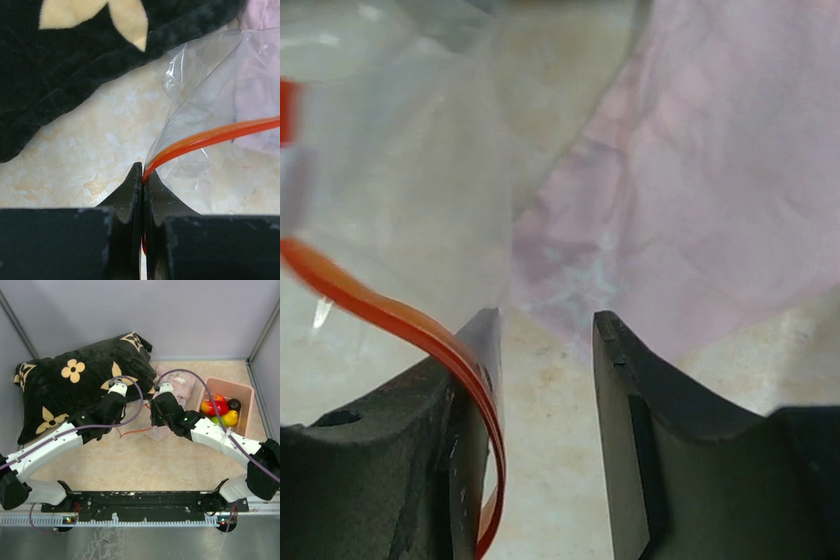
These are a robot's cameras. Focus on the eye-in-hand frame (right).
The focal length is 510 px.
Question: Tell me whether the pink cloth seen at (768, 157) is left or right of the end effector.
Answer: Right.

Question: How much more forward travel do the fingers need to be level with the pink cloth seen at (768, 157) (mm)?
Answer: About 86 mm.

